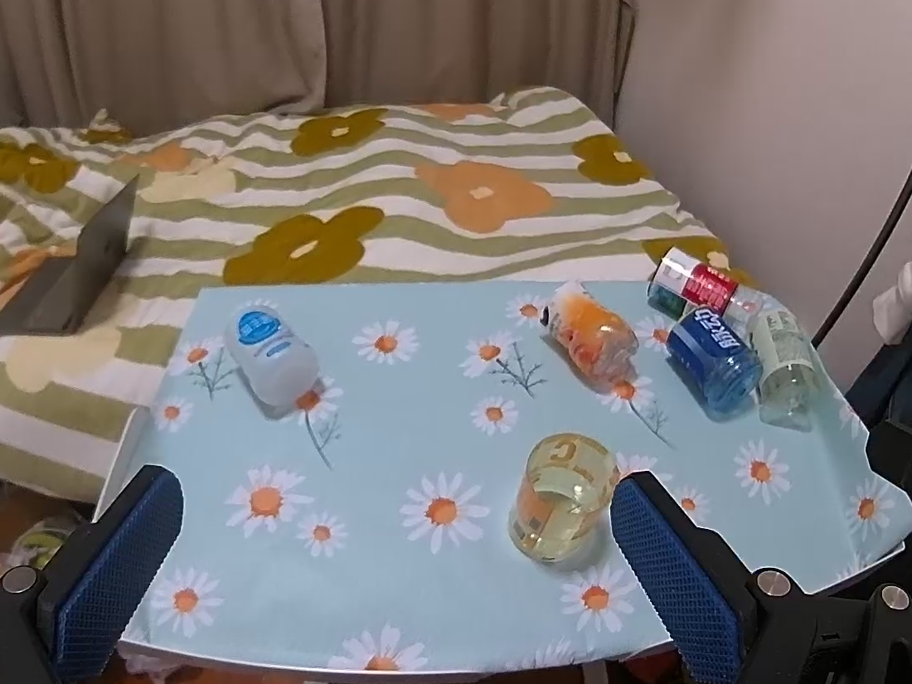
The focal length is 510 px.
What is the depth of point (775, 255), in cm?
87.4
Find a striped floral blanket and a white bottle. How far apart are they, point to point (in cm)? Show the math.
Striped floral blanket: pixel (511, 186), depth ≈ 108.8 cm
White bottle: pixel (280, 366), depth ≈ 40.7 cm
Offset in the image plane ≈ 48.3 cm
Depth offset = 108.8 − 40.7 = 68.1 cm
Distance = √(offset in the image plane² + depth offset²) = √(48.3² + 68.1²) = 83.5 cm
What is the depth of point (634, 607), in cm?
29.0
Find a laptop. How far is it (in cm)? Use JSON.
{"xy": [92, 265], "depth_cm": 79.2}
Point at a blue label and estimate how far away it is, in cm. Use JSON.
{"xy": [258, 325], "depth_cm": 42.5}
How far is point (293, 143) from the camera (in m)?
1.304
